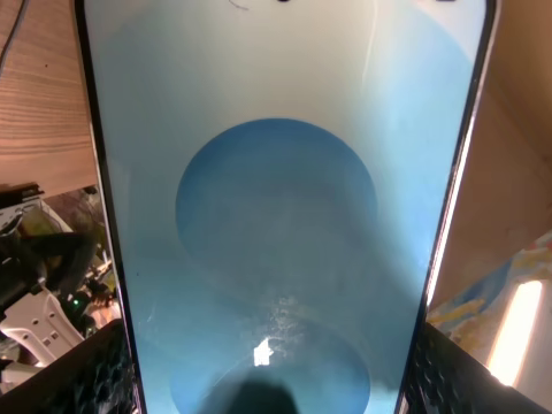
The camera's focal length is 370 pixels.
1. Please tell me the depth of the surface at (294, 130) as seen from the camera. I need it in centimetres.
7.2 centimetres
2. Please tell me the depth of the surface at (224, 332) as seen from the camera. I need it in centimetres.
8.9 centimetres
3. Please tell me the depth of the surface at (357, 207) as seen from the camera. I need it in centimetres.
7.8 centimetres
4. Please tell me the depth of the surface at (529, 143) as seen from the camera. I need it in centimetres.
83.7 centimetres
